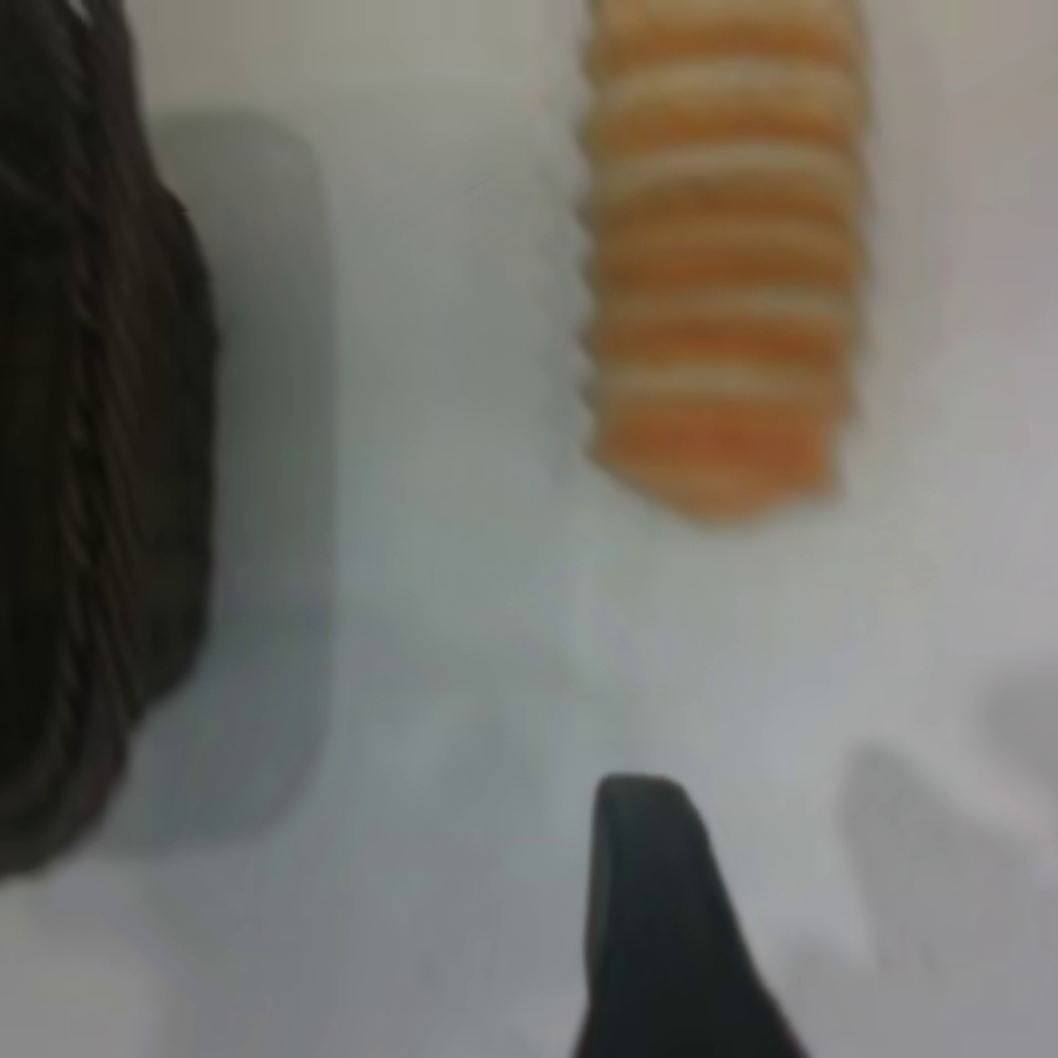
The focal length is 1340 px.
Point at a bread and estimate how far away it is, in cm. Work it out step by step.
Position in the image: (724, 131)
Opposite edges: (594, 260), (862, 260)
Size in pixels = 862 - 594 = 268 px
True size: about 5.7 cm
Distance from the camera = focal length * true size / size in pixels = 1340 * 5.7 / 268 = 28.5 cm
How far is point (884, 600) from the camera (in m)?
0.30
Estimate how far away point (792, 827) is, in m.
0.30
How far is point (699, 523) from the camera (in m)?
0.32
